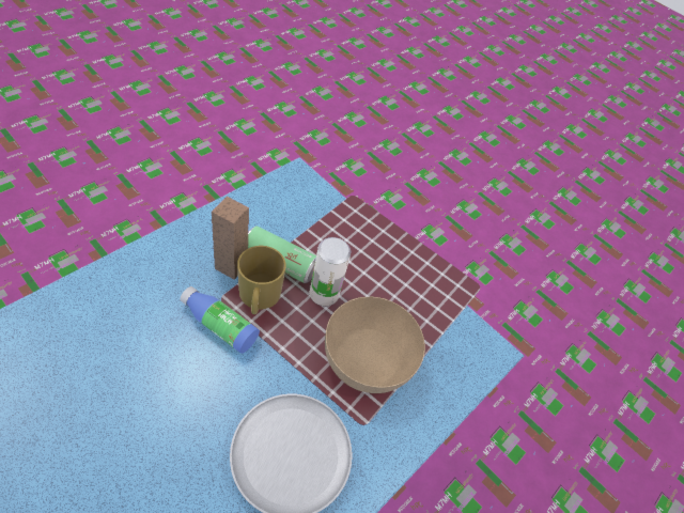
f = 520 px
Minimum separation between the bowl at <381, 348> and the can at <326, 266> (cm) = 4
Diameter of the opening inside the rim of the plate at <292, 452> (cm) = 17
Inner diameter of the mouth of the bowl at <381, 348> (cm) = 16
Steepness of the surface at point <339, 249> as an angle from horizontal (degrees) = 0
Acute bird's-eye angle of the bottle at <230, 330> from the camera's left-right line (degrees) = 35
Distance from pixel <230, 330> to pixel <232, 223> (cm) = 17
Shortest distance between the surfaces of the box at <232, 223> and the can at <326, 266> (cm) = 12
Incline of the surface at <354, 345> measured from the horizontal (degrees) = 0
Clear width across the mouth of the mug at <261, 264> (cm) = 7
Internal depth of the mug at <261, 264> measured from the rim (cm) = 8
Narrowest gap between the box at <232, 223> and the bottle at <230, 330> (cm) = 6
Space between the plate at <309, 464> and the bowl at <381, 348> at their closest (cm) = 4
